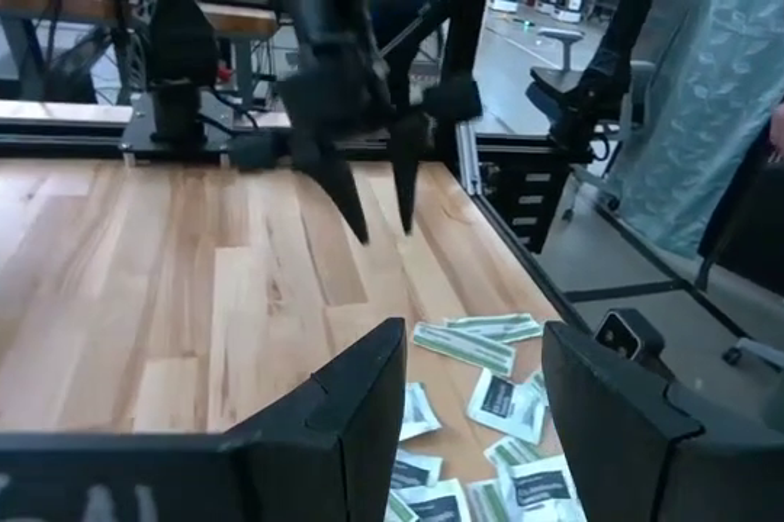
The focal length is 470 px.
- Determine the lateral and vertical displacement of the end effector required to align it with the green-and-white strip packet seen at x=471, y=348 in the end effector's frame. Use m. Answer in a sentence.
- Aligning the claw with the green-and-white strip packet seen at x=471, y=348 in the tool frame takes 0.016 m to the right and 0.152 m down.
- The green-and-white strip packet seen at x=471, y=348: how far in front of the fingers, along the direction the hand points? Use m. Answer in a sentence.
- The axial distance from the jaws to the green-and-white strip packet seen at x=471, y=348 is 0.262 m.
